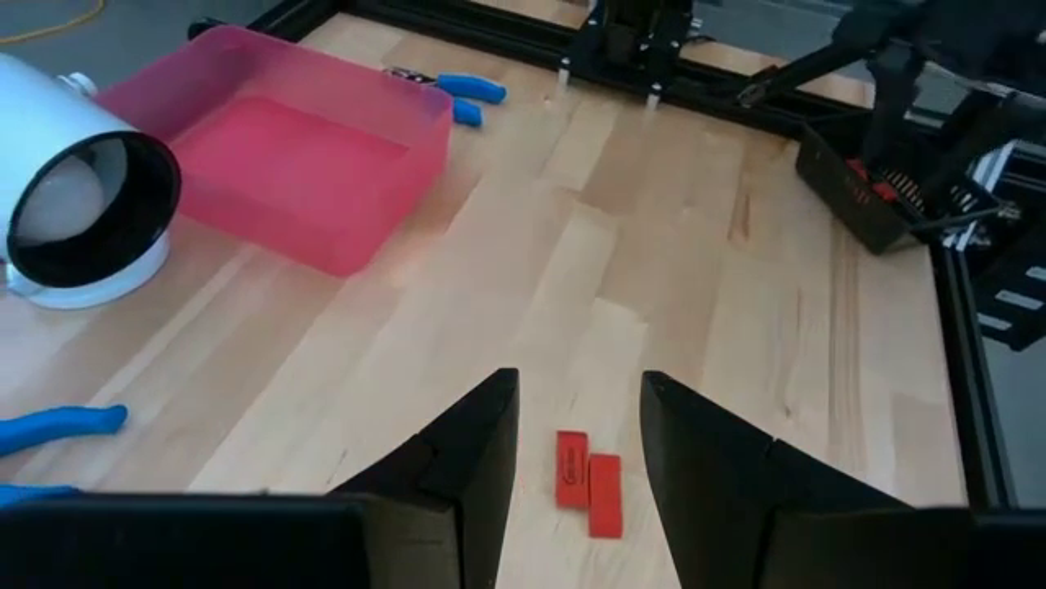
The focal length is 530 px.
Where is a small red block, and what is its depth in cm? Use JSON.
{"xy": [605, 463], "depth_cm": 33.9}
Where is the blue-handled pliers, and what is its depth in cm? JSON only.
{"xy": [466, 87], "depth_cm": 57.1}
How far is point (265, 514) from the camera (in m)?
0.035
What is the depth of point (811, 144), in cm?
51.9
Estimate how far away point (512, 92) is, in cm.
59.9
